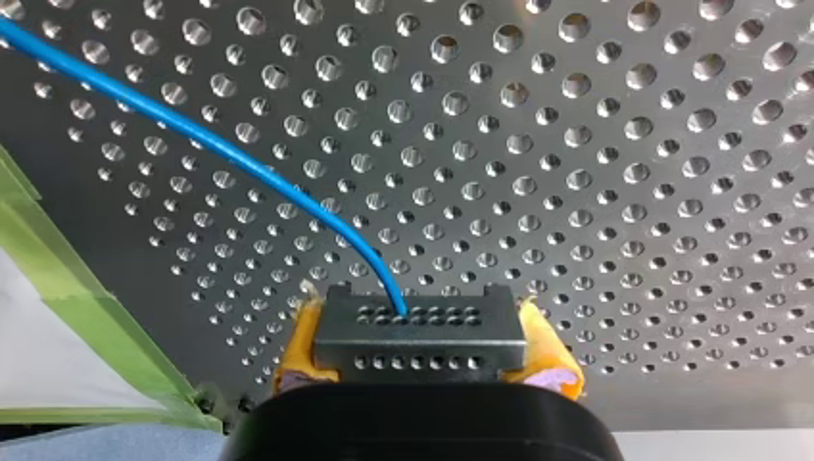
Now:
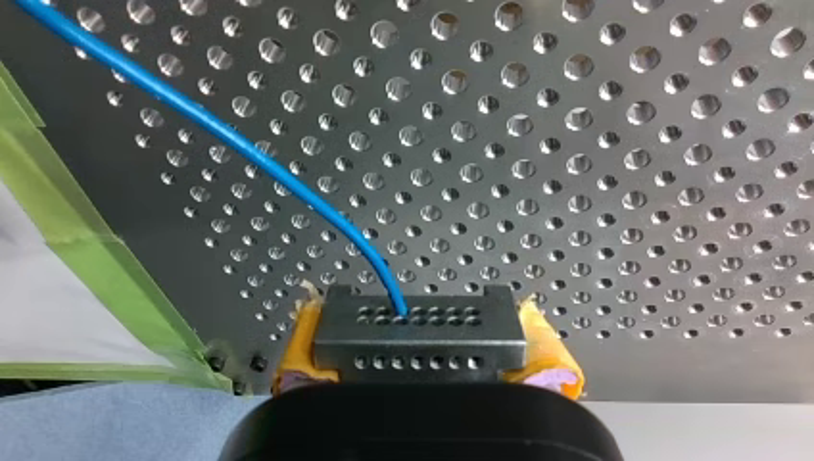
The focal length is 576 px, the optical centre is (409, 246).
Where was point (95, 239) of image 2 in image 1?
[88, 295]
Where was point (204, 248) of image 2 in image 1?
[191, 301]
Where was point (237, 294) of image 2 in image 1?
[223, 343]
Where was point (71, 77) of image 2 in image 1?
[65, 156]
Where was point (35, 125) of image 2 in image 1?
[33, 198]
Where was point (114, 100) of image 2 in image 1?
[104, 175]
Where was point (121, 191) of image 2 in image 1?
[113, 252]
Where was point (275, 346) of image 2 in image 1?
[261, 389]
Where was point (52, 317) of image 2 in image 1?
[48, 366]
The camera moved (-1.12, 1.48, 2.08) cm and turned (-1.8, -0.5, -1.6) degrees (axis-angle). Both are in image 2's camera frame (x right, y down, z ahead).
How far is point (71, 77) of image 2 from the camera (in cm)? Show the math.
In image 1: (65, 156)
Lens distortion: small
Without the rotation = (65, 156) rotated by (1.8, 0.5, 1.6) degrees = (73, 128)
Parallax in y = 128 - 77 = 51 px
Pixels from centre = 128 - 246 = -118 px
Depth = (focal length * move down - pixels from centre * move ahead) / parallax = (576 * 1.48 - (-118) * 2.08) / 51 = (852.48 - (-245.44)) / 51 = 1097.92 / 51 = 21.5 cm
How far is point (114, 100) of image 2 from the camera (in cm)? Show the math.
In image 1: (104, 175)
Lens distortion: small
Without the rotation = (104, 175) rotated by (1.8, 0.5, 1.6) degrees = (111, 148)
Parallax in y = 148 - 100 = 48 px
Pixels from centre = 148 - 246 = -98 px
Depth = (focal length * move down - pixels from centre * move ahead) / parallax = (576 * 1.48 - (-98) * 2.08) / 48 = (852.48 - (-203.84)) / 48 = 1056.32 / 48 = 22.0 cm
